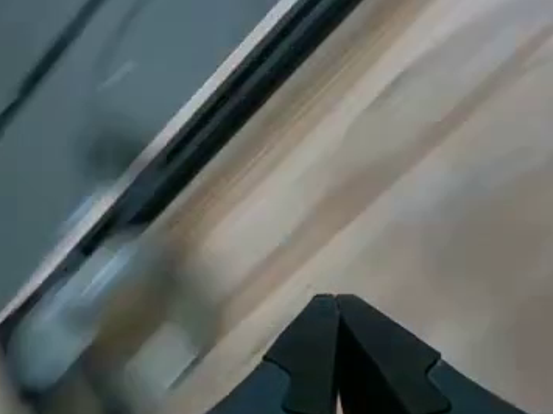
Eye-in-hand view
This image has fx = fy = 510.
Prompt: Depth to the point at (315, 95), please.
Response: The camera is separated from the point at (315, 95) by 31.1 cm.

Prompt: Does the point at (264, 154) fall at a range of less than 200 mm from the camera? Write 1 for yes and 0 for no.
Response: 0

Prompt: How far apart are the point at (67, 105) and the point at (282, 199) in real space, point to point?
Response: The distance of the point at (67, 105) from the point at (282, 199) is about 167.3 cm.

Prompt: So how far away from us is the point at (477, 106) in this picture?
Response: The depth of the point at (477, 106) is 26.7 cm.

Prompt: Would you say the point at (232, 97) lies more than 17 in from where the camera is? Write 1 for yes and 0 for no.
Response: 0

